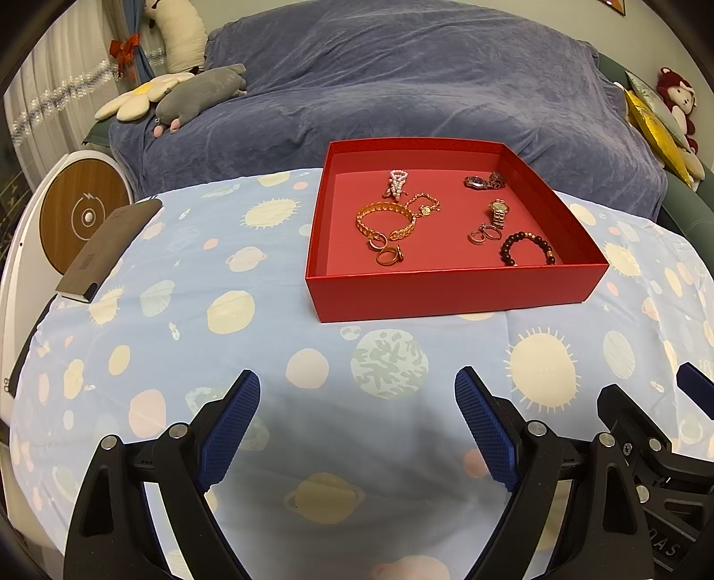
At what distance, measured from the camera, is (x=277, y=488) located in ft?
0.436

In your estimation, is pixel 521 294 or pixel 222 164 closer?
pixel 521 294

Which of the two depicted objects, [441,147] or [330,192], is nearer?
[330,192]

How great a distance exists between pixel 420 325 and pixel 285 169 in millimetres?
744

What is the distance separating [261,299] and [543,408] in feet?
0.768

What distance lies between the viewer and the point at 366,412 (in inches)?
6.38

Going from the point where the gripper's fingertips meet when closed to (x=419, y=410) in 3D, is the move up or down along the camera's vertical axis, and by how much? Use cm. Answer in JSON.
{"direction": "down", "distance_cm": 3.4}

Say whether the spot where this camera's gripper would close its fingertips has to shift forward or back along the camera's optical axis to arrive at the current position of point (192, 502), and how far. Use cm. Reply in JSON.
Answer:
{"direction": "back", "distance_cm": 9.0}

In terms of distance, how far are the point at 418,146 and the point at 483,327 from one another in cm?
25.2

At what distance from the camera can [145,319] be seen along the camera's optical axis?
21.6 cm

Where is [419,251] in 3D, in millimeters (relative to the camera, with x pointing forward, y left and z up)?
(244, -55, 44)

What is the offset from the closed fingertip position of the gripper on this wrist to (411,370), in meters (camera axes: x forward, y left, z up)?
(0.047, -0.036, -0.012)

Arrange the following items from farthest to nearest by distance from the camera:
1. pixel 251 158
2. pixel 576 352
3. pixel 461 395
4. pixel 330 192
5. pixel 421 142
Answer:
pixel 251 158 → pixel 421 142 → pixel 330 192 → pixel 576 352 → pixel 461 395

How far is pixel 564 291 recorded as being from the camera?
180mm

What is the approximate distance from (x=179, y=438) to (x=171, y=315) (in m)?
0.201

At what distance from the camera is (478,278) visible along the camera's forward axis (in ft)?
0.548

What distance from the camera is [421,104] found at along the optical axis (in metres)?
0.612

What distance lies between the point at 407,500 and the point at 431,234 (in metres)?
0.227

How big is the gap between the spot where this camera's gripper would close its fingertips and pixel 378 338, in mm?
64

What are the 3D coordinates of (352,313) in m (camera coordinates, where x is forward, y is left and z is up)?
(0.194, 0.004, -0.010)

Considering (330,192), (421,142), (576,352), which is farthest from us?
(421,142)

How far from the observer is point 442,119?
1.993 feet

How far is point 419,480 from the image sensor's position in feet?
0.436

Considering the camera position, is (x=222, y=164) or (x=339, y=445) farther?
(x=222, y=164)

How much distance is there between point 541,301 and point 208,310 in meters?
0.282

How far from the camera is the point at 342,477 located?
13.7 centimetres

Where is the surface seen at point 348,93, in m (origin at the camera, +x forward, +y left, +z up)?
(0.687, 0.031, 0.641)
